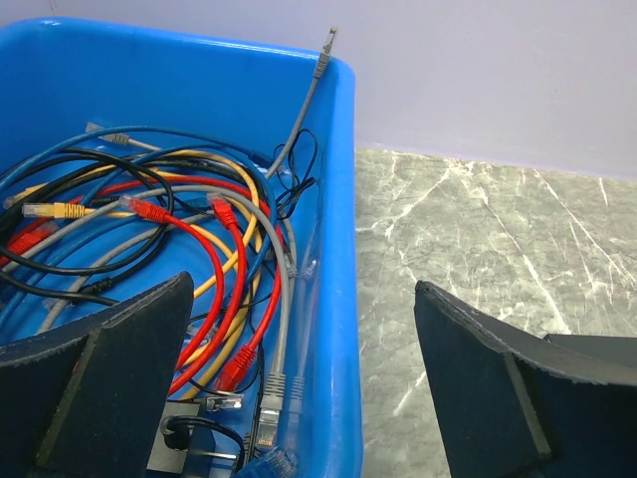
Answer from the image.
### Quick one: depth of the surface at (x=576, y=310)? [metres] Roughly is fine. Digits only.
0.35

### Can you tell me whether the surface at (x=556, y=144) or the surface at (x=44, y=408) is closer to the camera?
surface at (x=44, y=408)

### I'd like to know the distance between the surface at (x=247, y=201) and the surface at (x=576, y=310). [metres] Roughly is fine. Digits only.
0.31

